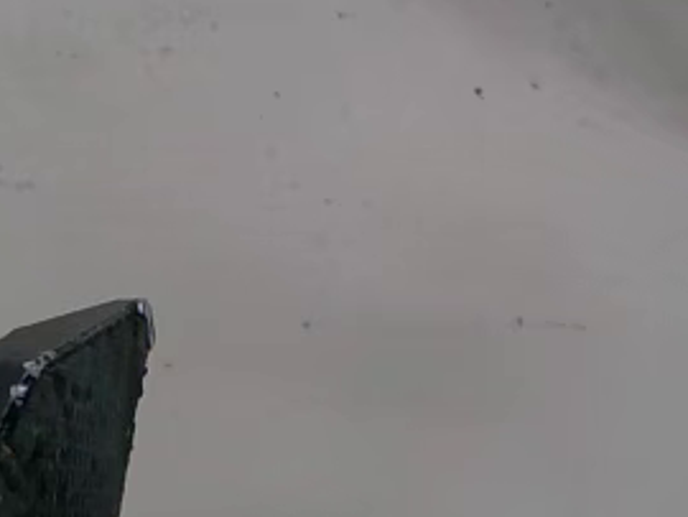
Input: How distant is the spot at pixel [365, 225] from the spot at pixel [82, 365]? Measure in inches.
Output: 3.6 inches
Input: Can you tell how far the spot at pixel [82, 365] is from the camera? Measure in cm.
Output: Maybe 8.3 centimeters.
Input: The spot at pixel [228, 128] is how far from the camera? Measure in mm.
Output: About 180 millimeters.
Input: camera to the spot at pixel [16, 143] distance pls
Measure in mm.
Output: It's 169 millimeters away.
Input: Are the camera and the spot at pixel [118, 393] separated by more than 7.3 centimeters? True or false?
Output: True.
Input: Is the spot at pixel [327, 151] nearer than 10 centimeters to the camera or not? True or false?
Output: False.
